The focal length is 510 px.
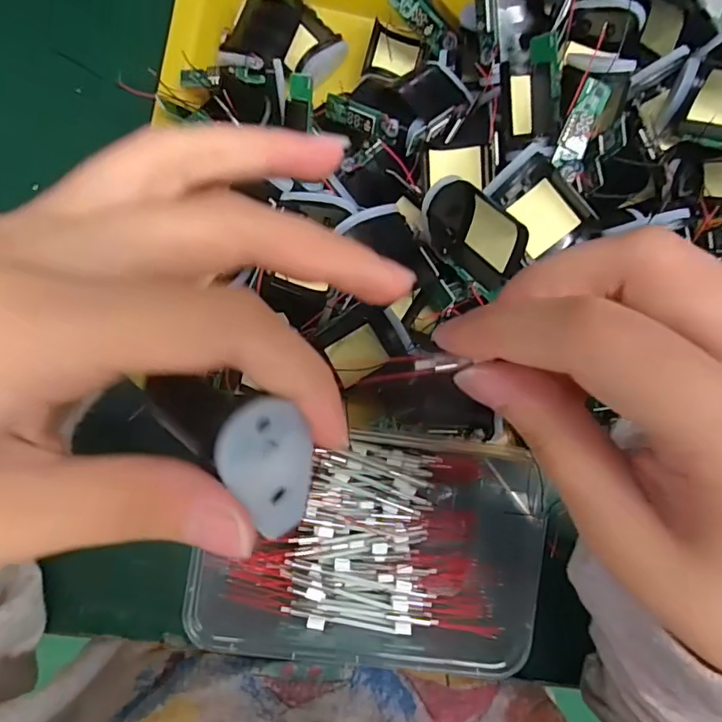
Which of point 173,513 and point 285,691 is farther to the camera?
point 285,691

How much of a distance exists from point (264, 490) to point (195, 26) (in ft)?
0.87

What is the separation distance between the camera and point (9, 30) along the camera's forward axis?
321 mm

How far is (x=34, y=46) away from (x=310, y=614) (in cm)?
38.8

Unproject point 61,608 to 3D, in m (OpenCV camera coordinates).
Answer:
(-0.163, 0.135, 0.279)

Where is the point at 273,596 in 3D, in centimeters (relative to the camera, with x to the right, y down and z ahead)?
(-4.6, 12.4, 26.9)

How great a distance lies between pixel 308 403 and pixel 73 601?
25.6 centimetres

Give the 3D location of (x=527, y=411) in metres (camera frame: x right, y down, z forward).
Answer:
(0.042, 0.013, 0.128)

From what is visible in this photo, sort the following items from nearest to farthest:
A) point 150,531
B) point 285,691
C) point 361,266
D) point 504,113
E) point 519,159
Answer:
point 150,531 < point 361,266 < point 519,159 < point 504,113 < point 285,691

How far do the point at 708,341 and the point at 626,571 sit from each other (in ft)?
0.19

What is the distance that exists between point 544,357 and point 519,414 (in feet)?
0.09

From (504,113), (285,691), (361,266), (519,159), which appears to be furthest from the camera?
(285,691)

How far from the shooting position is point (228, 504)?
105 mm

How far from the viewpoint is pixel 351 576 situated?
0.896 ft

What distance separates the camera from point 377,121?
0.25 meters

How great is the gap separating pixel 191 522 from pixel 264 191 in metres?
0.17

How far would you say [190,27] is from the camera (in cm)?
26.9

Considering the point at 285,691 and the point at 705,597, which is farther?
the point at 285,691

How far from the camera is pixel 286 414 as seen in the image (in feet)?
0.37

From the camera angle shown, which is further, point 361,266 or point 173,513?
point 361,266

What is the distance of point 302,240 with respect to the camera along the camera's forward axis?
0.384 feet

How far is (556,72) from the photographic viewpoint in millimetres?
237

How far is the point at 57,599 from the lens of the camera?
27.8 cm
